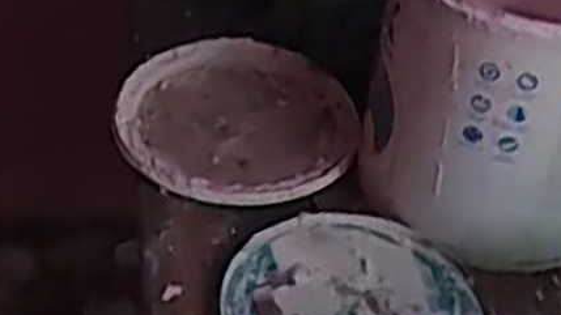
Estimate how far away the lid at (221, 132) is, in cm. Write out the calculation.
Edge pixels: (113, 121), (359, 121)
True span ≈ 18.2 cm
Span in pixels = 359 - 113 = 246 px
Focal length ≈ 1000 px
Distance = focal length × true span / span in pixels = 1000 × 18.2 / 246 = 74.0 cm
